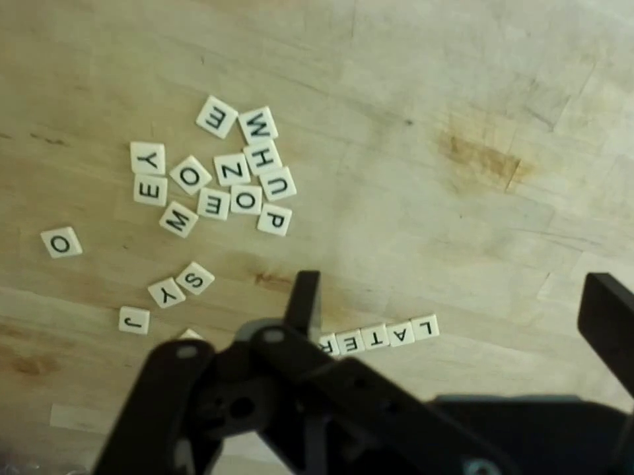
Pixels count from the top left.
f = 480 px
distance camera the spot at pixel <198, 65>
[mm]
278 millimeters
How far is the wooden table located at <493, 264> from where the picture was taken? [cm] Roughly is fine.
33 centimeters
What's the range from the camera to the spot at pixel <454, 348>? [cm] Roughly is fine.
36 centimeters
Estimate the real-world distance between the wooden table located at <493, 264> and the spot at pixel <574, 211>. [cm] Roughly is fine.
7 centimeters
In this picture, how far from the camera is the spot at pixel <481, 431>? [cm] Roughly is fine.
8 centimeters
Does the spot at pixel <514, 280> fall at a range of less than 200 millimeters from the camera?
no
